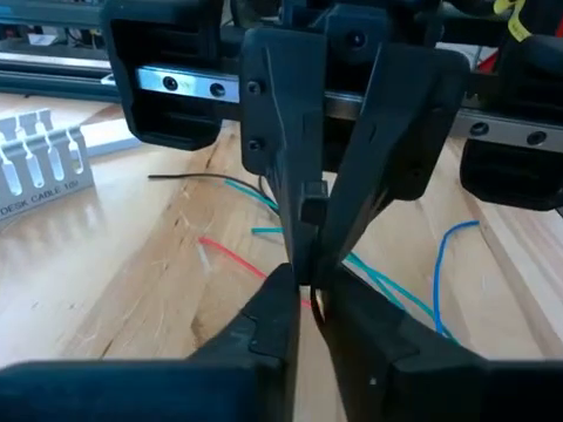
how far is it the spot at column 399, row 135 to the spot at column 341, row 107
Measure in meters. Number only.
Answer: 0.027
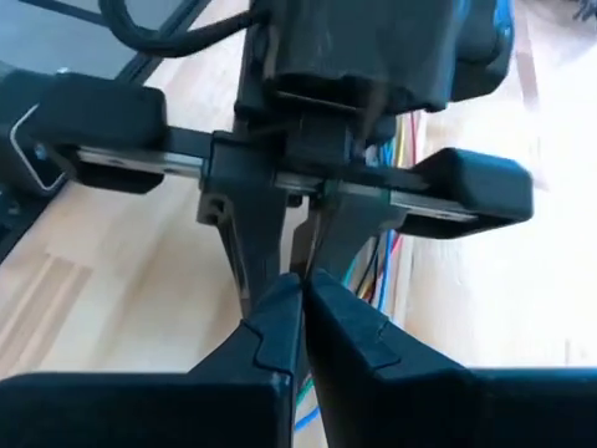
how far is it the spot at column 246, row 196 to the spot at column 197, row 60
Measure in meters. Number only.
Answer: 0.194
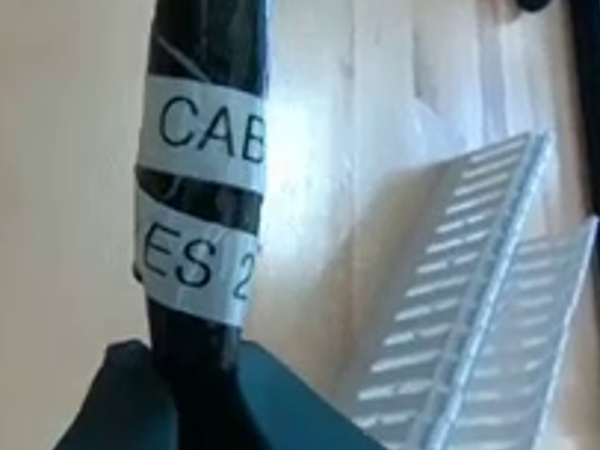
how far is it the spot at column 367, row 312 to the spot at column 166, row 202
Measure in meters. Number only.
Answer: 0.263
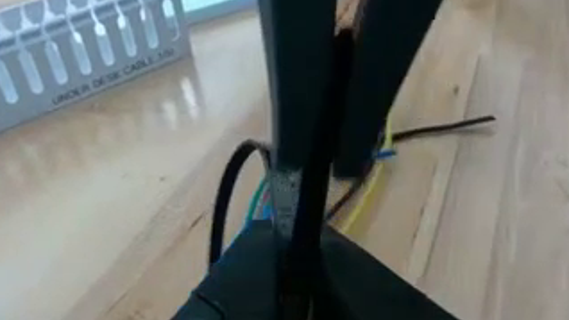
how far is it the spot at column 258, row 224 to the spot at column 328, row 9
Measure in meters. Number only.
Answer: 0.040
